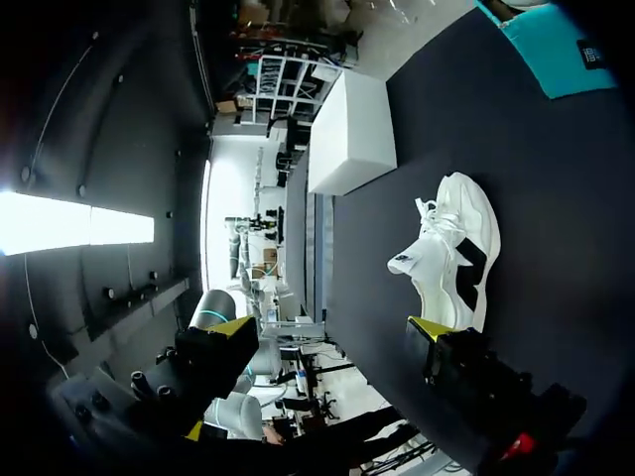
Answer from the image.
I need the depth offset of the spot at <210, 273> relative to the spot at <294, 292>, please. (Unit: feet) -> 6.8
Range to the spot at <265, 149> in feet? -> 12.9
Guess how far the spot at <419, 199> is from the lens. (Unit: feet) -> 1.0
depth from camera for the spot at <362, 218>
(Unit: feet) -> 2.2
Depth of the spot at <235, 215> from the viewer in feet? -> 13.7
